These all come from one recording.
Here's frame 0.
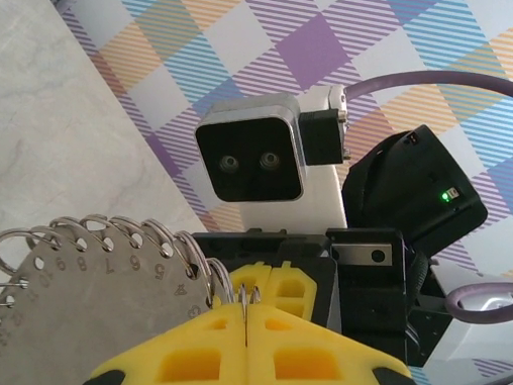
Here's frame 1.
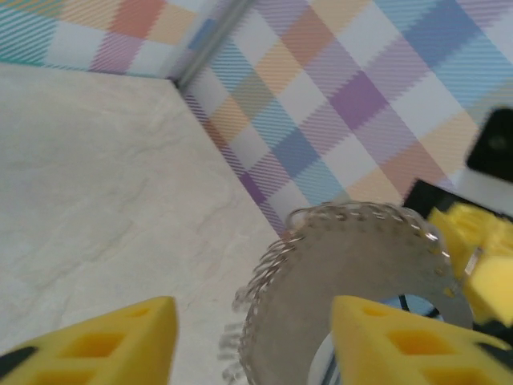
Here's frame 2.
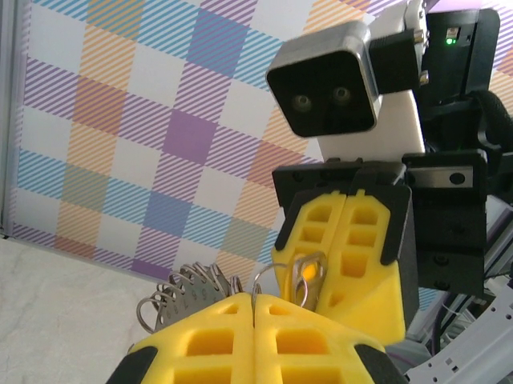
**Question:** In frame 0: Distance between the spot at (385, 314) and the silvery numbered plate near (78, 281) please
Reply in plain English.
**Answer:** Around 129 mm.

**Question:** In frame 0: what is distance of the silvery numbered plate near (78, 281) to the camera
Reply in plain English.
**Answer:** Maybe 146 mm.

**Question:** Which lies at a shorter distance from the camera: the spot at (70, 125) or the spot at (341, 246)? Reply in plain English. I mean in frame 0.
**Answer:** I'd say the spot at (341, 246).

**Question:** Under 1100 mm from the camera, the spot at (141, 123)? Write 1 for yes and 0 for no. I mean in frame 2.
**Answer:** 1

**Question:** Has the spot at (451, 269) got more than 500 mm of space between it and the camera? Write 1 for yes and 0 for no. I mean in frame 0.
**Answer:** 0

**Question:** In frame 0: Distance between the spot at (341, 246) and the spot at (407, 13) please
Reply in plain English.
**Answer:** It's about 533 mm.

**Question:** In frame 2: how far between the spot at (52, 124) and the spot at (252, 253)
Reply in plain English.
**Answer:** I'd say 480 mm.

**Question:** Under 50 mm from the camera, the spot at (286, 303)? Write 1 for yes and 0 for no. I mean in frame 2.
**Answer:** 0

